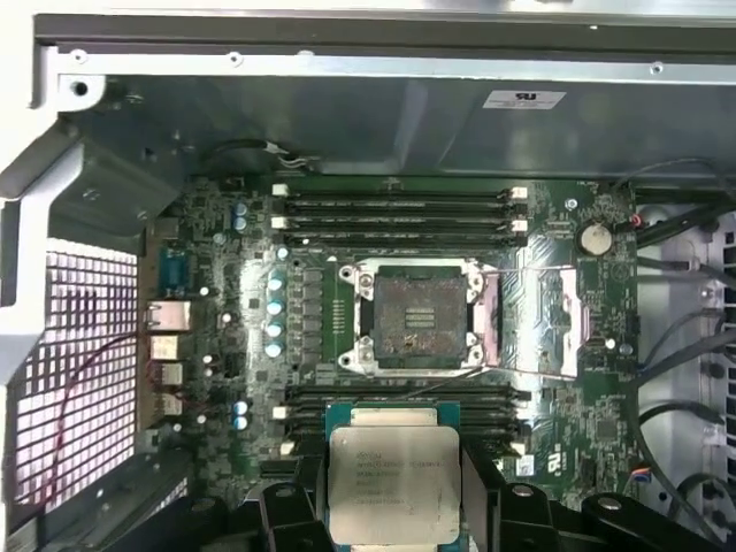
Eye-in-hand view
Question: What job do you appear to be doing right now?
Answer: I seem to be installing a processor into the open socket on a computer motherboard.

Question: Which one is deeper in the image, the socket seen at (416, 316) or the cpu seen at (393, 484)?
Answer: The socket

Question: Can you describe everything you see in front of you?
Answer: I'm looking down into an open metal computer case with a green motherboard inside. In the middle of the board is an open square socket, with rows of long dark slots above and below it, a round coin battery at the upper right and cables along the right side. At the bottom, my black gripper holds a chip with a silvery metal top and green edges.

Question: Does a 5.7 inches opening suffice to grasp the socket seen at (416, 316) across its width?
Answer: Yes

